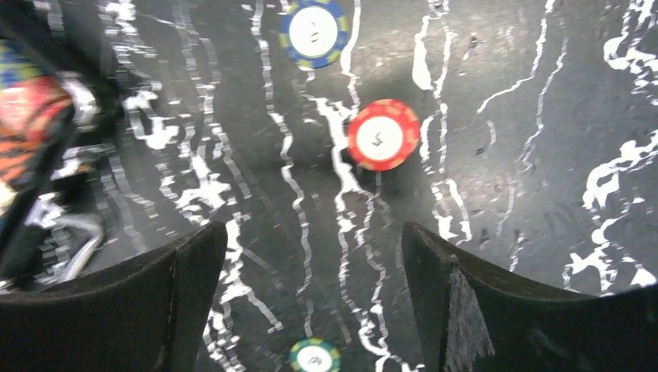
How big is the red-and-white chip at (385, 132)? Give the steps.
Actual size ≈ 4.5 cm
Endpoints: (356, 161), (410, 108)
Size in pixels = √((410 − 356)² + (161 − 108)²) = 76 px
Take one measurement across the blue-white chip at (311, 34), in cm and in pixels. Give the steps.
Actual size ≈ 4.1 cm
Endpoints: (279, 34), (348, 34)
Size in pixels = 348 − 279 = 69 px
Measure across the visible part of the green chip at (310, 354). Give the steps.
Actual size ≈ 4.1 cm
Endpoints: (289, 354), (339, 354)
Size in pixels = 339 − 289 = 50 px
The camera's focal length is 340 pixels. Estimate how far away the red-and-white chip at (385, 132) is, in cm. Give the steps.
Depth = focal length × actual size / size in pixels = 340 × 4.5 / 76 = 20.1 cm
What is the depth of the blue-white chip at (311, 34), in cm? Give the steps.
Depth = focal length × actual size / size in pixels = 340 × 4.1 / 69 = 20.2 cm
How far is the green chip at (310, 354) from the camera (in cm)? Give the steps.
Depth = focal length × actual size / size in pixels = 340 × 4.1 / 50 = 27.9 cm
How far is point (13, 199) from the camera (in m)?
0.220
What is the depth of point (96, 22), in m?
0.219
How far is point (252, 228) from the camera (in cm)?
24.4
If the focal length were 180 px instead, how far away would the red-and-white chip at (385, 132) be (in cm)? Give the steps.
Depth = focal length × actual size / size in pixels = 180 × 4.5 / 76 = 10.7 cm
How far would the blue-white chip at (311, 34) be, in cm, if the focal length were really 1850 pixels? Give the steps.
Depth = focal length × actual size / size in pixels = 1850 × 4.1 / 69 = 109.9 cm
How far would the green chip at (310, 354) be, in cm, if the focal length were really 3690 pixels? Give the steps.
Depth = focal length × actual size / size in pixels = 3690 × 4.1 / 50 = 302.6 cm
